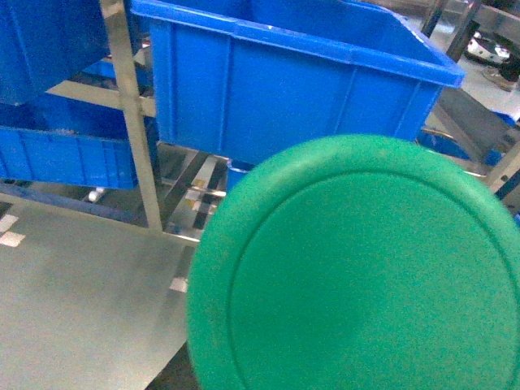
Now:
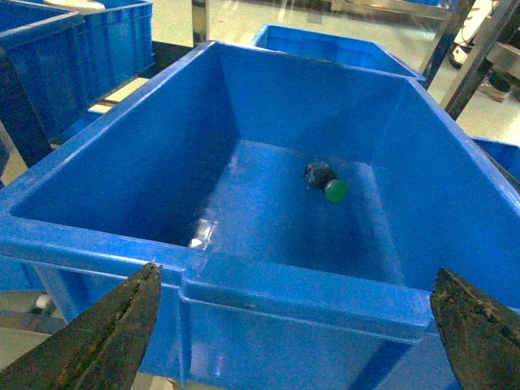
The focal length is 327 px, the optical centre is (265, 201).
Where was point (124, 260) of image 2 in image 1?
[208, 17]
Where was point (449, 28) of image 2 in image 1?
out of view
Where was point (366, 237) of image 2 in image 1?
hidden
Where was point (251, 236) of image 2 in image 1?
hidden
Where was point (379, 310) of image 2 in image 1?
[326, 42]
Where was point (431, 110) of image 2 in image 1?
[403, 26]
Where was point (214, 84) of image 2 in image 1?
[244, 14]
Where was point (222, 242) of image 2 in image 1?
hidden
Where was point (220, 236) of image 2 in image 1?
hidden
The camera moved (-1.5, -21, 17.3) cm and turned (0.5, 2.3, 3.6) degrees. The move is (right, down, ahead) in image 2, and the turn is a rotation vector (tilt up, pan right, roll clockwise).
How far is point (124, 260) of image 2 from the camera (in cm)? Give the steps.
Match in image 1: (208, 17)
Lens distortion: small
Corrected for the turn = (208, 17) rotated by (-0.5, -2.3, -3.6) degrees = (183, 24)
Disparity in y = 24 − 260 = -236 px
Pixels from centre = 24 − 201 = -177 px
Depth = (focal length × move down − pixels from centre × move ahead) ÷ disparity = (327 × (-21) − (-177) × 17.3) ÷ (-236) = (-6867 − (-3062.1)) ÷ (-236) = -3804.9 ÷ (-236) = 16.1 cm
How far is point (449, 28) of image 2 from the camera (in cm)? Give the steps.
Match in image 1: out of view, so can't triangulate
Estimated depth ≈ 83.3 cm
